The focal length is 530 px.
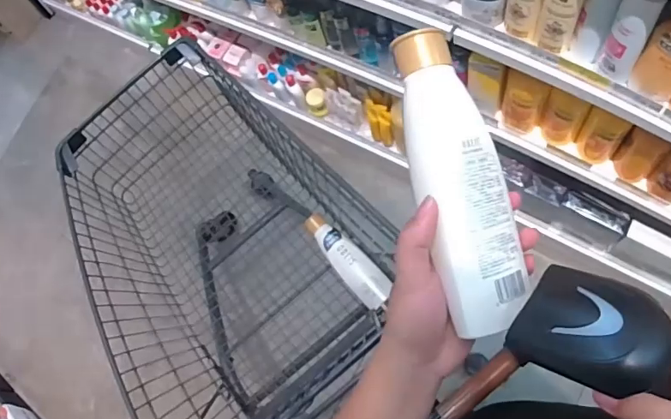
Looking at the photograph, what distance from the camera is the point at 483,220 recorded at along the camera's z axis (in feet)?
1.164

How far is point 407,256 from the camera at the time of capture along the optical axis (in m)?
0.355

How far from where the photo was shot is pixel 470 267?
0.351 meters

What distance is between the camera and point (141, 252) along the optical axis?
1.068 m

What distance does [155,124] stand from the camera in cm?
108.5

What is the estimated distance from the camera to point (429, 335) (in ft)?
1.200

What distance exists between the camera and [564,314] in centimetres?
28.5

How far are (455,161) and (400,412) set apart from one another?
18.7 cm

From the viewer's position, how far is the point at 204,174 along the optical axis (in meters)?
1.180

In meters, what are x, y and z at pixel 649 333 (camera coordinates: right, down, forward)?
(0.179, 0.074, 0.259)

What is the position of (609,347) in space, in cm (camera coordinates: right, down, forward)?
(15.6, 8.2, 26.8)

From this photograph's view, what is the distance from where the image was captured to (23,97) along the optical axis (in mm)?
1978

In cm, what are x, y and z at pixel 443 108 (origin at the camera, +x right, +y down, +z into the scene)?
(7.5, -7.2, 36.1)
